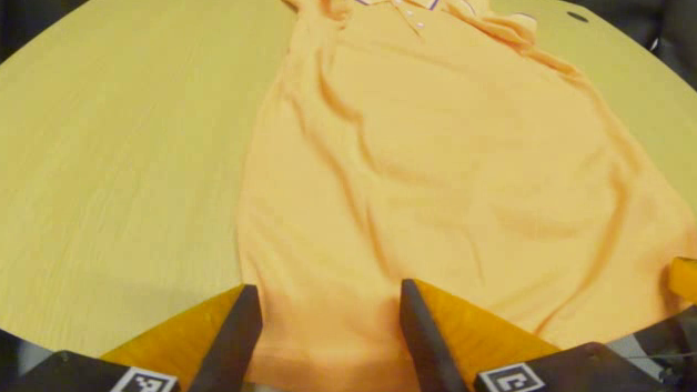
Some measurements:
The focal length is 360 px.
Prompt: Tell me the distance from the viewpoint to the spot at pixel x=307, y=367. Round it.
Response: The spot at pixel x=307, y=367 sits about 15cm away.

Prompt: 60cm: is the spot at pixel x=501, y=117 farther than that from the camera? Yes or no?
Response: No.

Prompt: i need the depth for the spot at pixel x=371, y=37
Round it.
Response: 36cm from the camera.

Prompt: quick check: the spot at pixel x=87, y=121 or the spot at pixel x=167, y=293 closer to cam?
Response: The spot at pixel x=167, y=293 sits closer.

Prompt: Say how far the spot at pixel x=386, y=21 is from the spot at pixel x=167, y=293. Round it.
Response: Estimated: 42cm.

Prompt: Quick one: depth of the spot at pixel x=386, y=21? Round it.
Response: Depth: 40cm.

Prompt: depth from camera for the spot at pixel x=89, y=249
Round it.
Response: I'd estimate 17cm.

